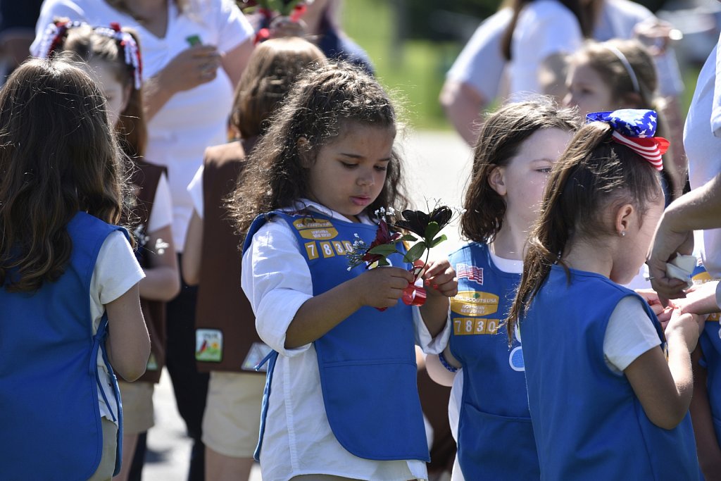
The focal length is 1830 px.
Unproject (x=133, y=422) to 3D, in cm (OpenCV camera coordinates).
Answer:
(-85, 68, 682)

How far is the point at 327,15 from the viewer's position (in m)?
9.90

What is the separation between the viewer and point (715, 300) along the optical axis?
4.63m

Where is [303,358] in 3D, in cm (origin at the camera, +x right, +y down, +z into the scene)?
(-16, 33, 509)

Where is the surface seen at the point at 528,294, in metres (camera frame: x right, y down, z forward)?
(0.44, 0.14, 4.76)

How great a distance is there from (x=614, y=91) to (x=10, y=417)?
3905mm

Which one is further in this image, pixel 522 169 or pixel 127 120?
pixel 127 120

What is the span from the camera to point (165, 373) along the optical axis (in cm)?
1366

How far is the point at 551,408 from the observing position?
4.51m

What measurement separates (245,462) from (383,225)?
84.0 inches

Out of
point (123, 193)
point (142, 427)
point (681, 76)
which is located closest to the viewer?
point (123, 193)

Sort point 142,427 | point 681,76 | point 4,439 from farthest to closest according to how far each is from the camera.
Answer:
point 681,76 > point 142,427 > point 4,439

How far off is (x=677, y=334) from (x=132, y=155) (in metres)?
2.99

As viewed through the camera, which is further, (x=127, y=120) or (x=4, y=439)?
(x=127, y=120)

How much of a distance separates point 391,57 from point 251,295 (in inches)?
2061

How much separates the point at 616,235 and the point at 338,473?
1005 millimetres

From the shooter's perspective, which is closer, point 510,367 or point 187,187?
point 510,367

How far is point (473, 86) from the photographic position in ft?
35.2

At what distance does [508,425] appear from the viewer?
521 cm

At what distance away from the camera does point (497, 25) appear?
10.5 meters

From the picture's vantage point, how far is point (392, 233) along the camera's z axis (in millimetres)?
5160

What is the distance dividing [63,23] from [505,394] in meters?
2.85

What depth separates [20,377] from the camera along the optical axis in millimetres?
4836
